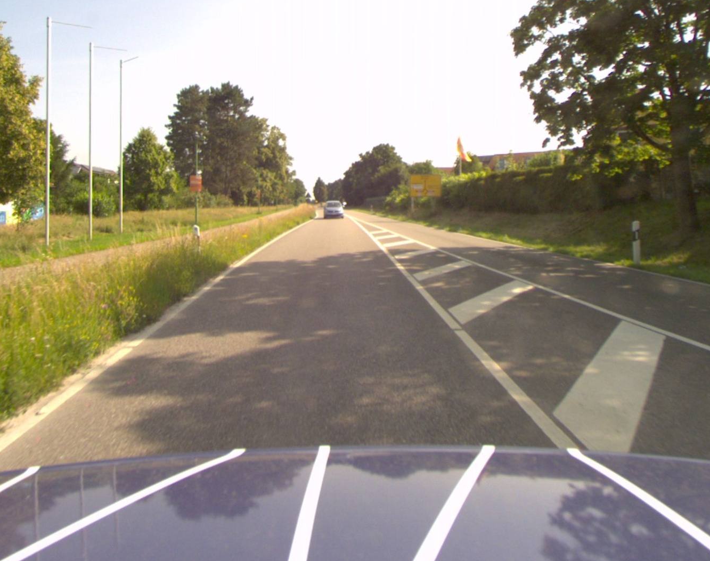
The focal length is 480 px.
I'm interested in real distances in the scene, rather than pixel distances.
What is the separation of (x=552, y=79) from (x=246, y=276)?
10902 millimetres

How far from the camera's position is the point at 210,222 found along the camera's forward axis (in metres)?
30.1

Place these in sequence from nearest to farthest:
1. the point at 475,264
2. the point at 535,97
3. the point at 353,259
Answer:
the point at 475,264, the point at 353,259, the point at 535,97

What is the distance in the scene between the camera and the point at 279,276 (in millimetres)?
10960

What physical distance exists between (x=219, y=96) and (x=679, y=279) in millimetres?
71343

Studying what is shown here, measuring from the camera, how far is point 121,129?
20.3 meters

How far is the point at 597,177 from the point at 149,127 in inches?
1413

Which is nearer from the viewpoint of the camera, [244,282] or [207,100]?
[244,282]

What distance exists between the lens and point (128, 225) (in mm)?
24199

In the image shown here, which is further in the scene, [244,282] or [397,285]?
[244,282]

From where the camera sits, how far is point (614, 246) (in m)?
15.5

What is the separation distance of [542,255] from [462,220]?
16.9 m

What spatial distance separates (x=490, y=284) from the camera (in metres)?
9.43

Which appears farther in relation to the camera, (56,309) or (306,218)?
(306,218)

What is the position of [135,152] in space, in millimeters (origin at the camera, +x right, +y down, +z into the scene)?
(-19095, -10954, 39573)

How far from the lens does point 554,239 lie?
19.1 metres

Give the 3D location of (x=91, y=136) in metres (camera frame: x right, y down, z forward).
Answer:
(-10.51, -5.68, 18.02)

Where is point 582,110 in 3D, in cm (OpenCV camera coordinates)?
(654, -492, 1384)

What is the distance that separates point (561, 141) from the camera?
16486mm

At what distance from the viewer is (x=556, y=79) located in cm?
1406

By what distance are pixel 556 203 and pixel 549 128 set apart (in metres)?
6.51

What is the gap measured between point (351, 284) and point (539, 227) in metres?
15.0

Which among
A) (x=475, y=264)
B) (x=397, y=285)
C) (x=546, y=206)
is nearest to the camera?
(x=397, y=285)
